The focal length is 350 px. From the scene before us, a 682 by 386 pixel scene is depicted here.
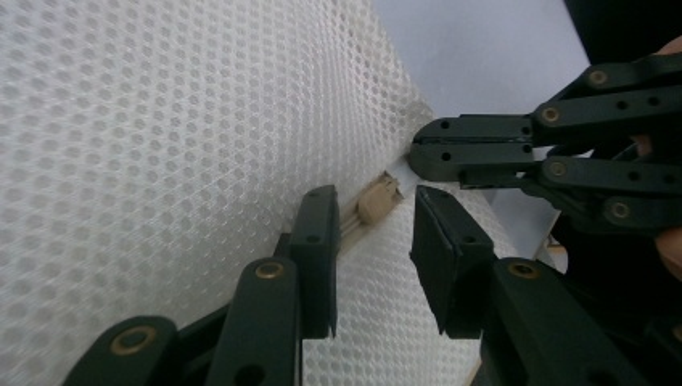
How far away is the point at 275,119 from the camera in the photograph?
11.3cm

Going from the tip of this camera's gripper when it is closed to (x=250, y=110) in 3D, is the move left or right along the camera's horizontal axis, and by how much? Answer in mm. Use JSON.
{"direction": "left", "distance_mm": 38}

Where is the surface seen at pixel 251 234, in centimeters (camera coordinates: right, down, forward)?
(-2.5, 1.1, 9.7)

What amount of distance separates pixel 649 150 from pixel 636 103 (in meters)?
0.02

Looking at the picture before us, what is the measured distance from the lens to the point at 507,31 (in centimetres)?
21.9

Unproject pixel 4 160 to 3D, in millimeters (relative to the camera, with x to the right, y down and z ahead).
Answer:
(-75, -7, 77)

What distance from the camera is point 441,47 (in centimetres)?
17.9

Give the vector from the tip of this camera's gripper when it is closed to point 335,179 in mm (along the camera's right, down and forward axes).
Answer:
(-12, -12, 8)

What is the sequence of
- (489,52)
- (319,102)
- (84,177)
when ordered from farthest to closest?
(489,52)
(319,102)
(84,177)

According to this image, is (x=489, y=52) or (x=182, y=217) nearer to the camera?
(x=182, y=217)

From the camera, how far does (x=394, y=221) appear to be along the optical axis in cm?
12.5

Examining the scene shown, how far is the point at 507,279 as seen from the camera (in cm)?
6.2

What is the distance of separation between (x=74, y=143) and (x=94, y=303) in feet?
0.13

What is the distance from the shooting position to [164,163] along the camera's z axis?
0.309 feet

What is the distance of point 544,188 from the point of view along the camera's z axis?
118 millimetres

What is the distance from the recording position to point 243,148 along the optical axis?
4.19 inches

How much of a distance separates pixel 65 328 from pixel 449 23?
0.667 ft

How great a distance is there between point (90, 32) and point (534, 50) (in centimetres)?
24.8

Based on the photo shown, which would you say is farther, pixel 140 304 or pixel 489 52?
pixel 489 52

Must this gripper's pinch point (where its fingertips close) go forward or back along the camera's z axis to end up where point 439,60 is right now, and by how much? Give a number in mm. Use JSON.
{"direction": "forward", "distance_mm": 62}

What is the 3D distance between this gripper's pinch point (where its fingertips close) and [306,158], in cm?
2.9

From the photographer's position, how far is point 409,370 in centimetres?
12.5

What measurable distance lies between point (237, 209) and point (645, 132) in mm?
137

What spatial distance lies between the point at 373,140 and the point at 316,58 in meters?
0.04

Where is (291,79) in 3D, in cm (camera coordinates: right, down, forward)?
(-1.7, -3.8, 11.7)

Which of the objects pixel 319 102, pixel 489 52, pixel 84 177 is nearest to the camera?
pixel 84 177

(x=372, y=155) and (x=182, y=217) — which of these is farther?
(x=372, y=155)
